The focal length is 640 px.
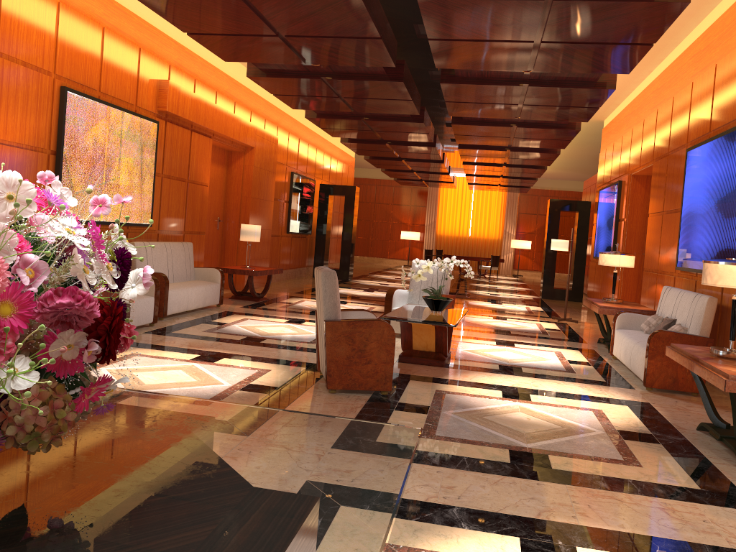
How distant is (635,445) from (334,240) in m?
15.9

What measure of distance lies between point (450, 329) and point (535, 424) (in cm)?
238

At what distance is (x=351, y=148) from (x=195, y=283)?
7293 mm

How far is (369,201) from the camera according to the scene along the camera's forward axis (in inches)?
1118

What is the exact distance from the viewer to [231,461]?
1401 mm

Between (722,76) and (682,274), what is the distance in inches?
90.9

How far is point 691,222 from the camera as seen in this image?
23.7 ft

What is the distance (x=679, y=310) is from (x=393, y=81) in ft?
14.5

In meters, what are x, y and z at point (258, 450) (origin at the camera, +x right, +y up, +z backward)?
(-0.26, -0.47, -1.48)

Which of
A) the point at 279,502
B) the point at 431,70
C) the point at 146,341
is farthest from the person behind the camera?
the point at 431,70

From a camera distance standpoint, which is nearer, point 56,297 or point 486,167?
point 56,297

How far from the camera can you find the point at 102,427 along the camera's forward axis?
1.56 m

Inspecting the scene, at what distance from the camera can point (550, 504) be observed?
3.16 metres

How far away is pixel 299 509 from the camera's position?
46.7 inches

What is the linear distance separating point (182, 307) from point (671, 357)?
5838 mm

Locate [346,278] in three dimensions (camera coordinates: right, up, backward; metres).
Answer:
(-0.56, -0.74, -16.77)

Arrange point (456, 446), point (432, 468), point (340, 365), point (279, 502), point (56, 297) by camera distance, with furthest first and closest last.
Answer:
point (340, 365) > point (456, 446) > point (432, 468) > point (279, 502) > point (56, 297)

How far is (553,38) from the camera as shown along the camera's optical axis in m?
6.12

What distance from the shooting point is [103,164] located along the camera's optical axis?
24.8 ft

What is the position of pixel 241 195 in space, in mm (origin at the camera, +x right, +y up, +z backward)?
(-2418, 1042, -12140)

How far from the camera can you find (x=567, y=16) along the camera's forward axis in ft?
18.1

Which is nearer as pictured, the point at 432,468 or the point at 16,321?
the point at 16,321
